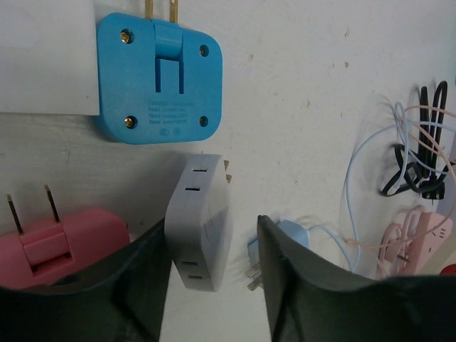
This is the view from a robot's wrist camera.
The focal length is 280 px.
If this photo were mirrored horizontally, on which side of the pink adapter at (53, 249) would the gripper appear, right or left? Answer: Left
Scanning upward from the bottom edge of the image, which of the blue adapter at (160, 67) or the white adapter at (198, 228) do you hit last? Answer: The blue adapter
If this image were projected onto a thin translucent screen, which side of the pink adapter at (53, 249) would the blue adapter at (160, 67) seem to be on, right or left, to someone standing behind the screen? Answer: Left
